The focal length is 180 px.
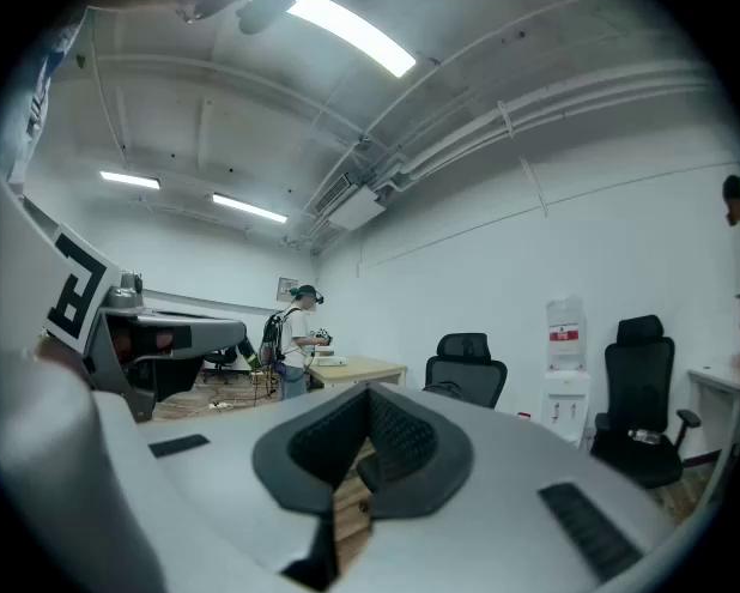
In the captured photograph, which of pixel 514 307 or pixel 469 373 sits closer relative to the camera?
pixel 469 373

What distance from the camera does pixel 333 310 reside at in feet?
11.150

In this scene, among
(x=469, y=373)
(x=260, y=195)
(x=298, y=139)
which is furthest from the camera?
(x=260, y=195)

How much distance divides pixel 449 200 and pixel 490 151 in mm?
720

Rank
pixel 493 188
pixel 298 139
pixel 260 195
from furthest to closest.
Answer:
pixel 260 195 → pixel 298 139 → pixel 493 188

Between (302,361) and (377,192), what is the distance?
2.103 metres

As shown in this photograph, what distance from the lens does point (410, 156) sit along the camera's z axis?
1.817 meters

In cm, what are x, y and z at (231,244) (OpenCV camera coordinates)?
(-281.0, -104.8, 308.3)

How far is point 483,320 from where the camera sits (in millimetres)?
1398

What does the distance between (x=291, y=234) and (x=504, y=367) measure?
4058 mm

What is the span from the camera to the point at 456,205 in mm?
1715

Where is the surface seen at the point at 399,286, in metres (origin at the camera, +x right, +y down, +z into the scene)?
(0.362, -0.118, 2.211)

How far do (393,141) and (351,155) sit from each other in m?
0.548

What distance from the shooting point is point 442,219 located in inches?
72.54

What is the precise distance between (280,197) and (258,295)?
6.519 feet

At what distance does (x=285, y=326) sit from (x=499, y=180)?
2368mm

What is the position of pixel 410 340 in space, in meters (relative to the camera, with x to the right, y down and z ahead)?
(0.447, 0.494, 1.966)

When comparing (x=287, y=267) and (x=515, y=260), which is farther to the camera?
(x=287, y=267)

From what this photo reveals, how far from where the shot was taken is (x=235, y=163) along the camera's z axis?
6.303 ft

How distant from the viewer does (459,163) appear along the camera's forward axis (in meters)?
1.707

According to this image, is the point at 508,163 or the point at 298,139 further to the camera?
the point at 298,139

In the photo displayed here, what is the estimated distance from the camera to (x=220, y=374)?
8.789 feet

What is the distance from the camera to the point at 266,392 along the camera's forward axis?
244.6 centimetres
